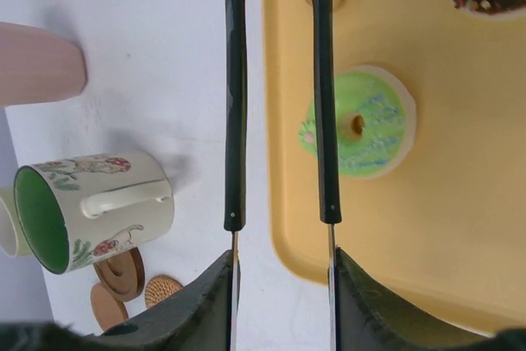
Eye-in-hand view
(1) After img = np.fliplr(img), which side of the brown pastry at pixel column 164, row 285 is the pink mug at pixel column 9, row 64 on, left or right?
A: left
B: right
Solution: B: right
(2) Which has less clearance from the photo's top edge, the patterned mug at pixel column 92, row 199 or the brown pastry?
A: the brown pastry
B: the patterned mug
Solution: B: the patterned mug
(3) Reading the image from right to left, which do you come to first, the pink mug at pixel column 9, row 64 or the patterned mug at pixel column 92, row 199?
A: the pink mug
B: the patterned mug
Solution: B: the patterned mug
(4) If the items were numbered upward starting from the bottom of the picture, which of the patterned mug at pixel column 92, row 199 or the brown pastry gets the larger number?
A: the patterned mug
B: the brown pastry
Solution: A: the patterned mug
(5) Would turning the camera to the right make the patterned mug at pixel column 92, row 199 drift toward the edge of the frame?
A: no
B: yes
Solution: B: yes
